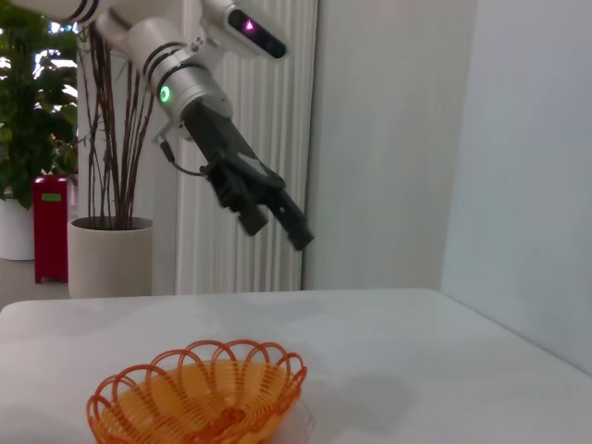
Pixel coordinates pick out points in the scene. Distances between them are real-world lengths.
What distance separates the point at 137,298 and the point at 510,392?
1.450 feet

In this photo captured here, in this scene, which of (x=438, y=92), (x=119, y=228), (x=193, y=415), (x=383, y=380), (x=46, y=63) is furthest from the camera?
(x=46, y=63)

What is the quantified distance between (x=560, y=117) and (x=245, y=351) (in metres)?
0.41

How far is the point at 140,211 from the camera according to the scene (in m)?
2.50

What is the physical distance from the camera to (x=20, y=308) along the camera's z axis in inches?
25.36

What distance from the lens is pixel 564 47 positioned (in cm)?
60.4

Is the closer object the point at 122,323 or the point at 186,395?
the point at 186,395

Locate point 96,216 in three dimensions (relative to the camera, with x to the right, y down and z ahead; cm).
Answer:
(-86.7, -2.7, 237.9)

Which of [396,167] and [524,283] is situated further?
[396,167]

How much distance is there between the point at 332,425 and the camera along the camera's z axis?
42.8 cm

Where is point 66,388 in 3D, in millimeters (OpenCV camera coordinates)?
(-193, 136, 464)

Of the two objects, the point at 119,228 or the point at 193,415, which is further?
the point at 119,228

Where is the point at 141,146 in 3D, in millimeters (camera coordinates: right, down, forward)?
(-684, -328, 2403)

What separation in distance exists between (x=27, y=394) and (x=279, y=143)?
1.41 metres

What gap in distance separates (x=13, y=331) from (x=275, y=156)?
128.9 centimetres

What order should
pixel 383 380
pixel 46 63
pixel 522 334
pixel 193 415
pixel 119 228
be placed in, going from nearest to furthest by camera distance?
pixel 193 415 < pixel 383 380 < pixel 522 334 < pixel 119 228 < pixel 46 63

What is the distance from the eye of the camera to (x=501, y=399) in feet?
1.61

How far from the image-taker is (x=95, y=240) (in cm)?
212.0

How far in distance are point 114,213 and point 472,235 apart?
2.03m

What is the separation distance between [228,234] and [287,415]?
1405 millimetres

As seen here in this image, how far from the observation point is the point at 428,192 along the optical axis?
112.6 cm

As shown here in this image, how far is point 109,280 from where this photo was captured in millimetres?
2149

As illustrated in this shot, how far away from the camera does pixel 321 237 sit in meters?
1.76
